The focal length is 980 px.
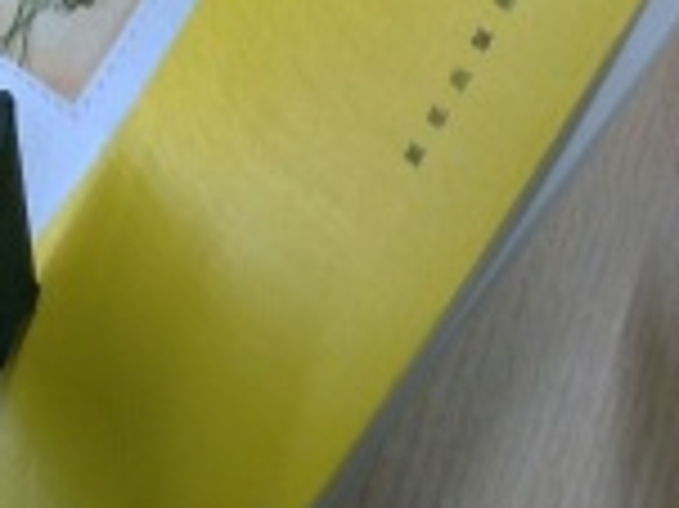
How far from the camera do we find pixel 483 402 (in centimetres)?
11.3

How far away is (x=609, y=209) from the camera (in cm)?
12.0

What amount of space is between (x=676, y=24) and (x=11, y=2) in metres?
0.084

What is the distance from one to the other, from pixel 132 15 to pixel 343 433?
0.050 m

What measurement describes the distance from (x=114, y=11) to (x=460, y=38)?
4.0 centimetres

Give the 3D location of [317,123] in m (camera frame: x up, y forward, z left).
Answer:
(0.012, 0.090, 0.002)

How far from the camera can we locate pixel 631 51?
0.124 metres

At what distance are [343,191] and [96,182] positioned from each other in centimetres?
2.5

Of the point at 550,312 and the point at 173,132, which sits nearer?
the point at 173,132

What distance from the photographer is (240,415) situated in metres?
0.090

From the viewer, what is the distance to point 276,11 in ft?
0.301

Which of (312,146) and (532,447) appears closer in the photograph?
(312,146)

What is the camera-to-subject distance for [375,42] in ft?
0.289

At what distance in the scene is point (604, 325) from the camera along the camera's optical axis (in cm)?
11.5

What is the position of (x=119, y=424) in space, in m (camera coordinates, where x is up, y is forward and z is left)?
(-0.016, 0.092, 0.020)

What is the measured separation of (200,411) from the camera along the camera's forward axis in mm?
91

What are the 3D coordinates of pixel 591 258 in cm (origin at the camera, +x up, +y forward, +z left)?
(0.0, 11.8, -3.0)

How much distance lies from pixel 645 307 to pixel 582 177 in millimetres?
18

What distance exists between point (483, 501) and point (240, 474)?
3.2 cm

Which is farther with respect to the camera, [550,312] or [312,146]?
[550,312]

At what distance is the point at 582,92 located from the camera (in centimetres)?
8.7
